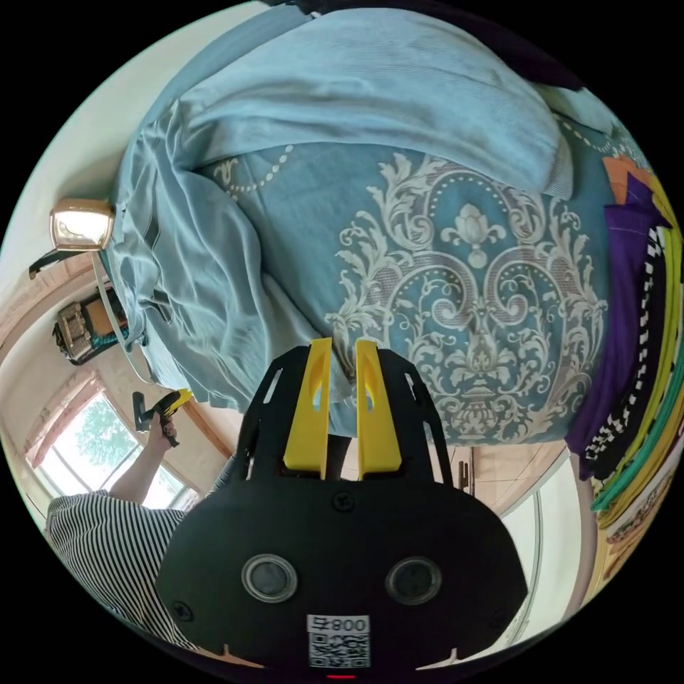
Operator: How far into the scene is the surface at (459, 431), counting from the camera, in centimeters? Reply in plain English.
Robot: The surface at (459, 431) lies at roughly 30.6 centimeters from the camera.
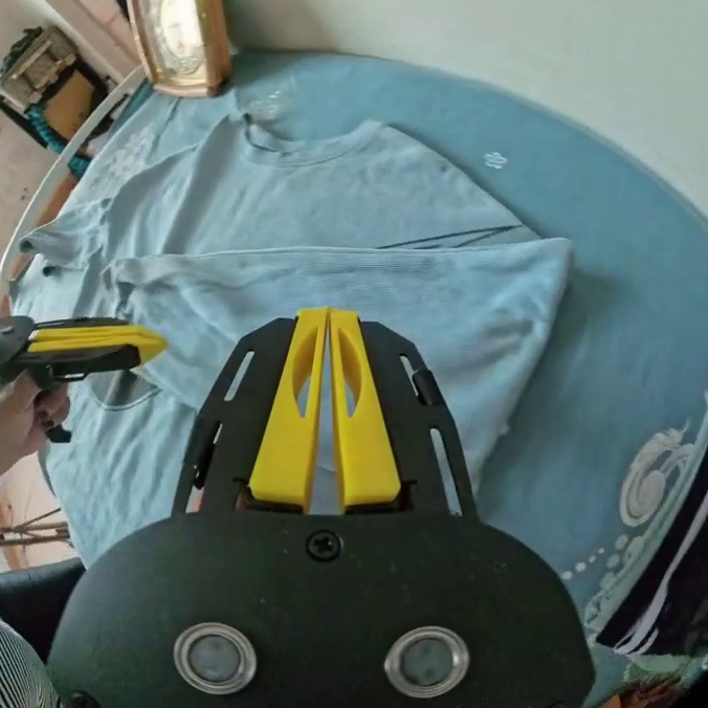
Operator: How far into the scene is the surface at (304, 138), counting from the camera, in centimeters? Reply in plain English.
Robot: The surface at (304, 138) lies at roughly 39.5 centimeters from the camera.
